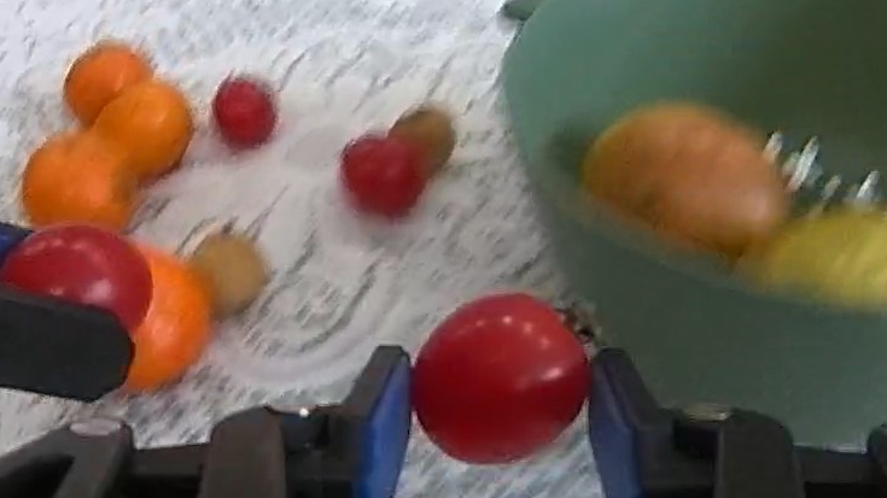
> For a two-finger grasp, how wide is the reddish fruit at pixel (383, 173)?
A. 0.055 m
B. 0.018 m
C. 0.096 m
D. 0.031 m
D.
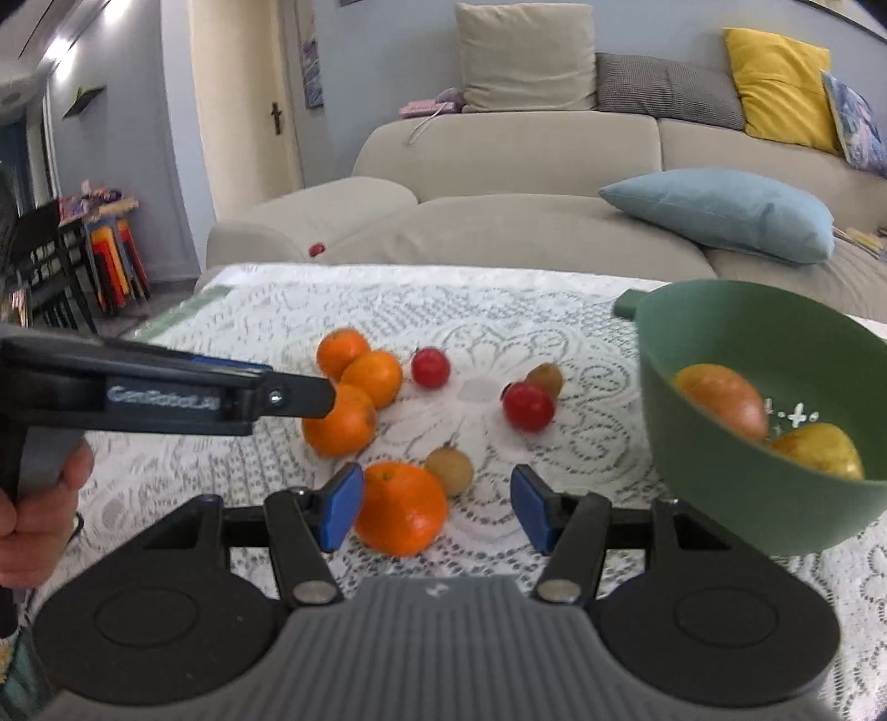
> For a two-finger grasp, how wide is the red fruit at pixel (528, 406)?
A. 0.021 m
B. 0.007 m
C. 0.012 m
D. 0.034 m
D.
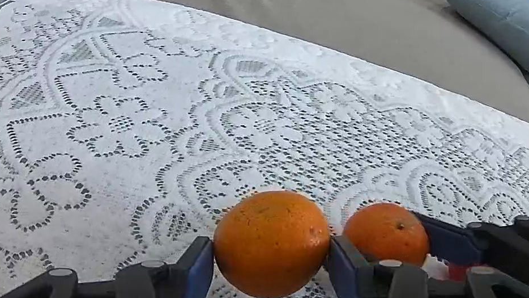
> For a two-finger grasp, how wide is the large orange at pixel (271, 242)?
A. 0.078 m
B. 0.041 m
B.
